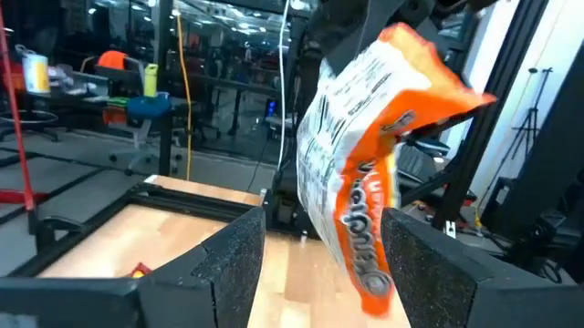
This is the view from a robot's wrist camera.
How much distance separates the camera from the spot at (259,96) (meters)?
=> Approximately 3.54 meters.
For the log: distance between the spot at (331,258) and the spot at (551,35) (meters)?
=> I get 3.33 meters.
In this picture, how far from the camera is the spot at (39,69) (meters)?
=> It's 1.77 meters away.
